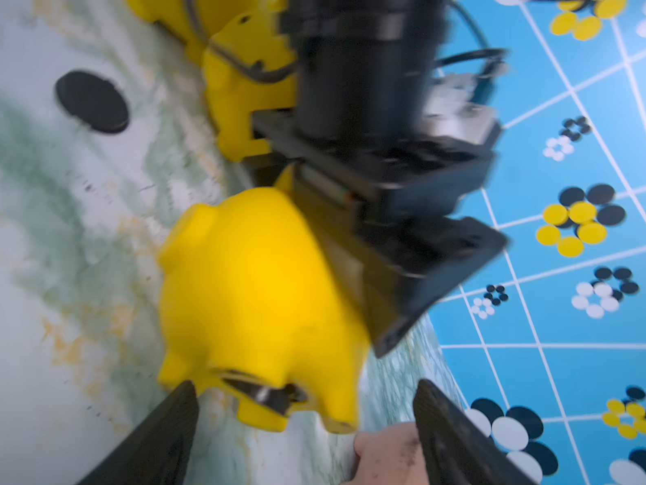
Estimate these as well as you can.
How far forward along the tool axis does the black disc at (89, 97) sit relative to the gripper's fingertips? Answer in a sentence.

The approach depth from the fingertips to the black disc at (89, 97) is about 4.3 in.

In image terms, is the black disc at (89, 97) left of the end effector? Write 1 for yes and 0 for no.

1

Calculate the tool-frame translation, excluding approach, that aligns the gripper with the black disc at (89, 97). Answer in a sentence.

Aligning the claw with the black disc at (89, 97) in the end effector's frame takes 4.8 in left and 3.4 in up.

